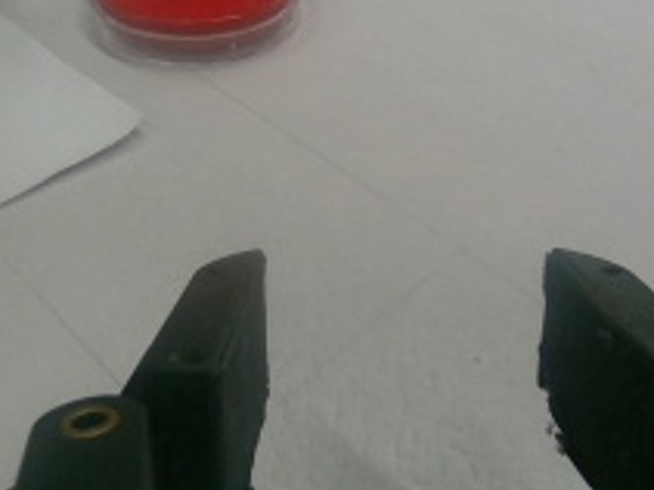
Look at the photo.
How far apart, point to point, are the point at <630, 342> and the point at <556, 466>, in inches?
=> Roughly 3 in.
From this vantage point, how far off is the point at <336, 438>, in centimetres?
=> That's 15 cm.
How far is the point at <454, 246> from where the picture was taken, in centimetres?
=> That's 19 cm.
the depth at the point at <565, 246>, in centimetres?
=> The depth is 19 cm.
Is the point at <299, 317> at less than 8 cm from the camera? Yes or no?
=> No
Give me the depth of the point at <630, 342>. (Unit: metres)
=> That's 0.07 m.
